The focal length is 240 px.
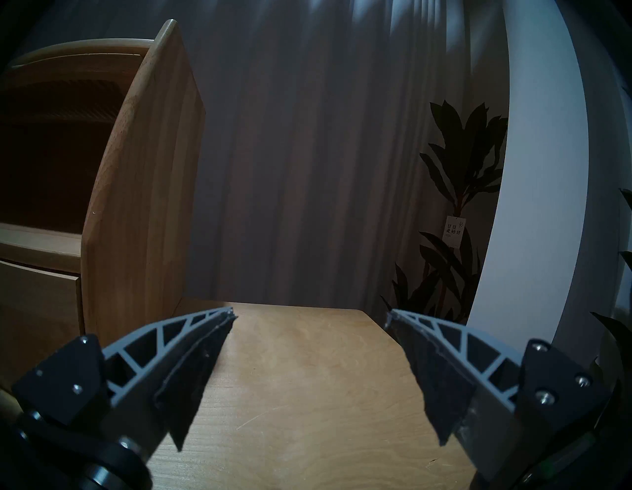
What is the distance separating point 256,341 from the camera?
1.303 feet

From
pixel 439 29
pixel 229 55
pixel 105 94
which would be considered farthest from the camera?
pixel 439 29

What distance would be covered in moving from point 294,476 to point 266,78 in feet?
4.158

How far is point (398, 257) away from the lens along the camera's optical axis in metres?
1.261

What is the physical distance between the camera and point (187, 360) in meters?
0.069

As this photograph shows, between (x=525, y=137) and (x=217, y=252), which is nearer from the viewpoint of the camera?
(x=525, y=137)

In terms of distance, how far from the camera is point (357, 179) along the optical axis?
3.776 ft

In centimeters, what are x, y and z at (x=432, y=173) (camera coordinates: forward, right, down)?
(107.7, 56.1, -32.0)

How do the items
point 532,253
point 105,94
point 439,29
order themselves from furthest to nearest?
point 439,29
point 532,253
point 105,94

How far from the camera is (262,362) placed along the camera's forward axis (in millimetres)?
345

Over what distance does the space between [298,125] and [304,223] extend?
17.59 inches

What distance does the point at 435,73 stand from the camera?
1212 millimetres

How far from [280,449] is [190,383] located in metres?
0.209

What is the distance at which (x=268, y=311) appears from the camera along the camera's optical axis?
1.697 feet

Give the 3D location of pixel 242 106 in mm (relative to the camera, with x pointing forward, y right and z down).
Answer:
(993, -304, -593)

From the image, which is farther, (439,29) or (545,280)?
(439,29)

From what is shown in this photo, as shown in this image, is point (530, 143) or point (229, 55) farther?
point (229, 55)

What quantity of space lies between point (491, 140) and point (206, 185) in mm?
1235

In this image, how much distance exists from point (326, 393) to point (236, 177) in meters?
0.928

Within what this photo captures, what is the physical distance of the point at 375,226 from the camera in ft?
3.925

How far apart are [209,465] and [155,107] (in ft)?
1.093

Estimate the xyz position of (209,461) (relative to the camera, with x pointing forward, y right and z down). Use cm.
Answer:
(17.7, -9.2, 19.6)

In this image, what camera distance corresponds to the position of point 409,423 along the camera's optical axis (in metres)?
0.263
